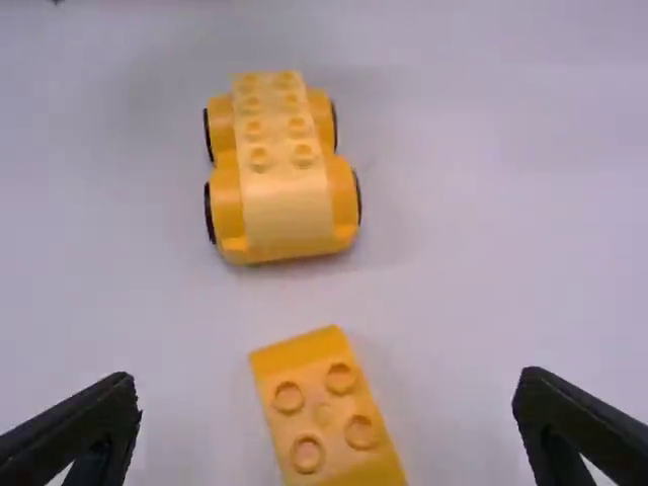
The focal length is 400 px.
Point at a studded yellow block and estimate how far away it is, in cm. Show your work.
Pixel: (331, 439)
Edges: (272, 437), (373, 403)
Apparent size = sqrt((373 - 272)^2 + (437 - 403)^2) = 107 px
True size ≈ 3.1 cm
Distance = focal length * true size / apparent size = 400 * 3.1 / 107 = 11.6 cm
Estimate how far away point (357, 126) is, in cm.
22.4
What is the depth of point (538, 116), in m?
0.239
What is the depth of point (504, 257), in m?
0.177
